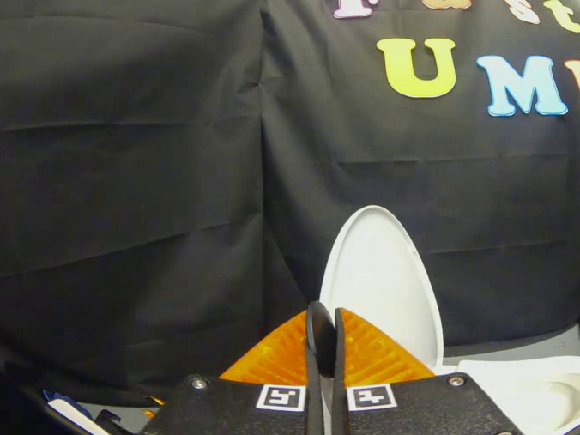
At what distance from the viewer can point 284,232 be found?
43.23 inches

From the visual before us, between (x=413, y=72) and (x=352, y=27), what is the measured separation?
373mm

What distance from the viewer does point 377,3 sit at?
87.2 cm

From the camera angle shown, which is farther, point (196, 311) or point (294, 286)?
point (294, 286)

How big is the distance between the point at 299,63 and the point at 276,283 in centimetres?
102.0

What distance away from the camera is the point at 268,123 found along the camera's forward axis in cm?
104.0

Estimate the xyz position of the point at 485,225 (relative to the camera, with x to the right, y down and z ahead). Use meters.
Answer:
(0.713, 0.048, 0.859)

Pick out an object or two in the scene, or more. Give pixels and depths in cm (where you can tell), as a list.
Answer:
- black cloth wall (119, 158): 63.6 cm
- white toilet lid (381, 286)
- open toilet bowl (548, 394)

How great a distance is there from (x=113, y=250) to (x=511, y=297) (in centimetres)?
138.2

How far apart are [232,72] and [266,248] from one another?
0.773 m

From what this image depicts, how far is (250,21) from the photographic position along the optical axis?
36.74 inches

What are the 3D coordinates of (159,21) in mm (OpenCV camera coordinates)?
(-472, -703, 622)

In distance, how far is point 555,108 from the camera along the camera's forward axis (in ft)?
2.132

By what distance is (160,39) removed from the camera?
2.145 ft

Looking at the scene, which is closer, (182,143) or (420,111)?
(182,143)

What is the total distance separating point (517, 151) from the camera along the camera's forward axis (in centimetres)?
76.6

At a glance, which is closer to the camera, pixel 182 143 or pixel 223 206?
pixel 182 143

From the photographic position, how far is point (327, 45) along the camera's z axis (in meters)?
0.966
